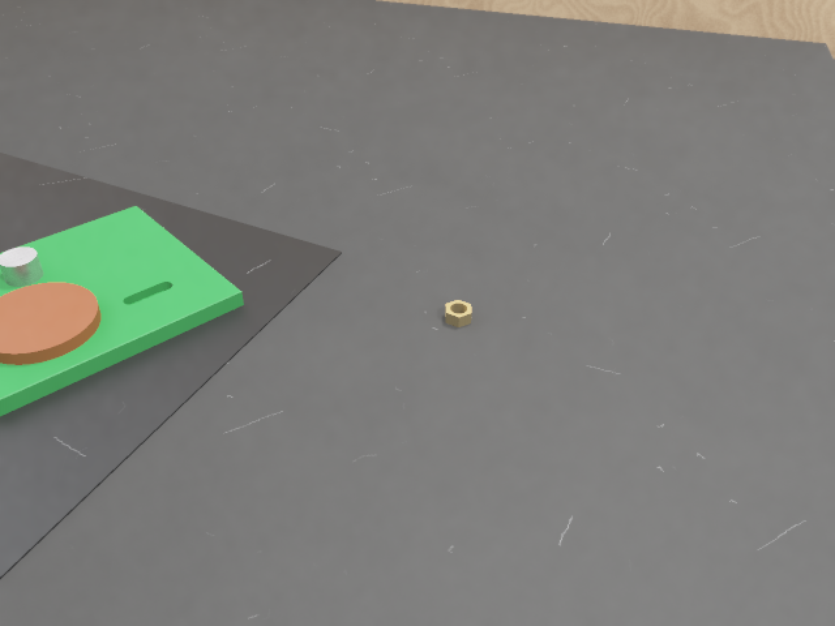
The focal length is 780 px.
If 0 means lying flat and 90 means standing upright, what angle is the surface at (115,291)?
~0°.
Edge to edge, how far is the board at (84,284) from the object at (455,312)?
~0.103 meters.
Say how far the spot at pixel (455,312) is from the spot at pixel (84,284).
~0.190 meters.
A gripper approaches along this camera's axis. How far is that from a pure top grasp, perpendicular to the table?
~53°.
